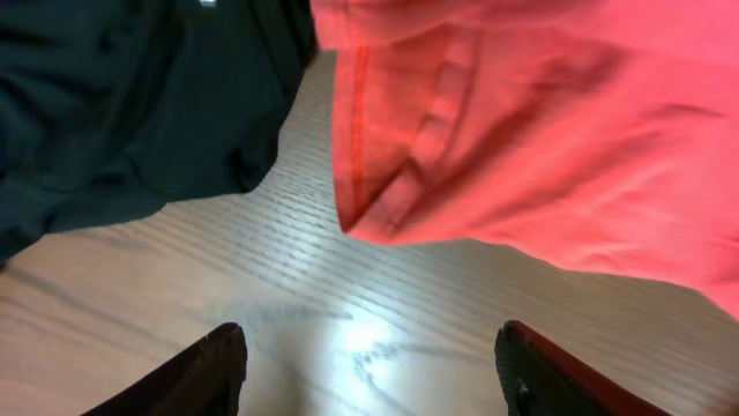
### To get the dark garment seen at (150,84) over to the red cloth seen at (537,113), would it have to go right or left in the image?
right

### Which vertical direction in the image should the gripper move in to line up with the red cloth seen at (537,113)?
up

